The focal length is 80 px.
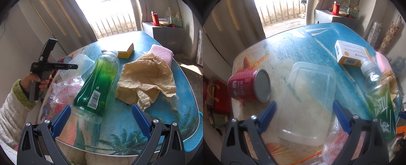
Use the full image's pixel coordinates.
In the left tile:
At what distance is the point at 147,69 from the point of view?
0.165 metres

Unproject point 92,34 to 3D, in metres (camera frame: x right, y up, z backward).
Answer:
(-0.107, 0.658, -0.879)

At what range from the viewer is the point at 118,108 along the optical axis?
16.8 cm

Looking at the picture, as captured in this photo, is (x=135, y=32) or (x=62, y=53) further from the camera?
(x=62, y=53)

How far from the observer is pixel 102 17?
1472 mm

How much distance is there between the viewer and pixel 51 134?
0.053 metres

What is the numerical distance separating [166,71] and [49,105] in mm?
426

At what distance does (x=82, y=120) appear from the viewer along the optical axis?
18.4 cm

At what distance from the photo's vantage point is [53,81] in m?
0.393

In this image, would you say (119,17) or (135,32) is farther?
(119,17)

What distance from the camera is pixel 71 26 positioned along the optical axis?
0.885m

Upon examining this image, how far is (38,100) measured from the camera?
113.0 centimetres

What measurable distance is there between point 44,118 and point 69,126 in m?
0.165

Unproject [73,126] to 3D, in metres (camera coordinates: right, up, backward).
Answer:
(-0.073, -0.116, -0.180)

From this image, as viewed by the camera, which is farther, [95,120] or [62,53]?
[62,53]

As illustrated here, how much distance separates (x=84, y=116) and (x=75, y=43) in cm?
124.6

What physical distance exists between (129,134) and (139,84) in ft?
0.357
